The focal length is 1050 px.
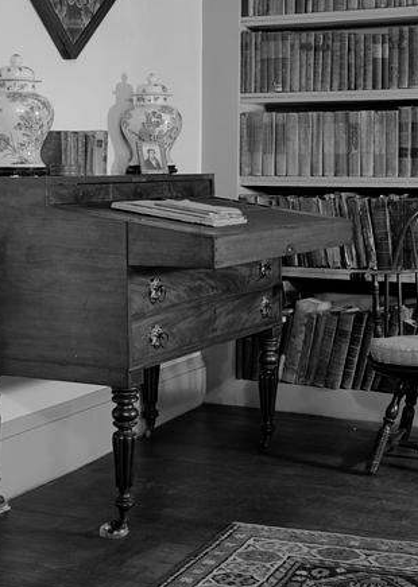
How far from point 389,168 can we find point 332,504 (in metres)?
1.60

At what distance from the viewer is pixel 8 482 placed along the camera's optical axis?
3487mm

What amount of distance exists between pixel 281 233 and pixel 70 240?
2.17 ft

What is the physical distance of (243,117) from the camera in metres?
4.64

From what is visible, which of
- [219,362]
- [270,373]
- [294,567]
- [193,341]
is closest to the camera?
[294,567]

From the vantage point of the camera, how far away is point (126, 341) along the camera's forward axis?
3032mm

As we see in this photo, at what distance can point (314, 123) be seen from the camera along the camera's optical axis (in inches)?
177

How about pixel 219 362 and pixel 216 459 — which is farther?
pixel 219 362

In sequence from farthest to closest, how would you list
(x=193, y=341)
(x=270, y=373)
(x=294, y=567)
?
1. (x=270, y=373)
2. (x=193, y=341)
3. (x=294, y=567)

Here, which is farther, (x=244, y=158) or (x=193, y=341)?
(x=244, y=158)

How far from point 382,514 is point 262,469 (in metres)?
0.62

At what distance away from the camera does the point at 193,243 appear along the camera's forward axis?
9.52ft

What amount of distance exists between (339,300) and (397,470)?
1.14 metres

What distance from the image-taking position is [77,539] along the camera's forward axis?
3.12 m

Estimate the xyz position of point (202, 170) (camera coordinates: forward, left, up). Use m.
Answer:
(4.75, 0.03, 0.56)

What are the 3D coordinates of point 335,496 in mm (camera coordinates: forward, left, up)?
(3460, -413, -661)

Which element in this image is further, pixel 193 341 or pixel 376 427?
pixel 376 427

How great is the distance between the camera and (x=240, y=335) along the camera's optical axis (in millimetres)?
3726

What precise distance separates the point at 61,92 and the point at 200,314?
0.97 m

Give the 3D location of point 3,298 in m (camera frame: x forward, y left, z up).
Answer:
(3.20, 0.61, -0.01)

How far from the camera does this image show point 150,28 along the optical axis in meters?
4.24

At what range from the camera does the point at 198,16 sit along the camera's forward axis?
15.2ft

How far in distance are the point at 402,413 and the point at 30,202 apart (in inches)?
70.5
